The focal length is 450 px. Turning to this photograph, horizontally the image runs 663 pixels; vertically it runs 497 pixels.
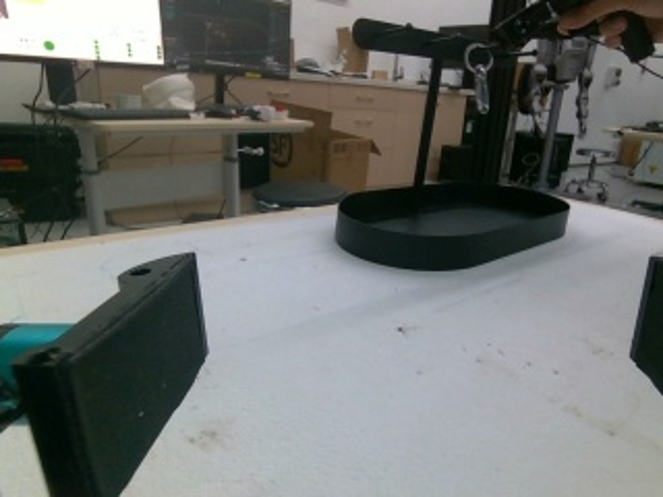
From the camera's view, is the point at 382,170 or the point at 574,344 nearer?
the point at 574,344

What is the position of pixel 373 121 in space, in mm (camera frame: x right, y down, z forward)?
(300, -880, 3093)

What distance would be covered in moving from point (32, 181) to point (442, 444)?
8.704 feet

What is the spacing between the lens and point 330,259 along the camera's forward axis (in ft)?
1.239

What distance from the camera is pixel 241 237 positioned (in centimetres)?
42.7

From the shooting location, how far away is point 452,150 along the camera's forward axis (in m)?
3.337

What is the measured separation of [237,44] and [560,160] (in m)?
2.921

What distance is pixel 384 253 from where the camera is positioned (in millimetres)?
368

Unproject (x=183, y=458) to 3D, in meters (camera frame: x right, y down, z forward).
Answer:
(-0.056, 0.080, 0.176)

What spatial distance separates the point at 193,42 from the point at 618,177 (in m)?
3.936

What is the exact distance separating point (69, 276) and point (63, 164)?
2.366m

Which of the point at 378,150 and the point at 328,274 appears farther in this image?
the point at 378,150

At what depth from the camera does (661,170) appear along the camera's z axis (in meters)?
3.506

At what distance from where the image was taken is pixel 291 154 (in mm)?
2515

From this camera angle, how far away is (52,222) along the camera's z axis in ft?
7.898

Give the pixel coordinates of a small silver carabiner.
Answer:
(479, 73)

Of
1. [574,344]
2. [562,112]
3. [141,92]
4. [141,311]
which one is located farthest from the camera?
[562,112]

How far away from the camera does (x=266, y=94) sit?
2.568 metres
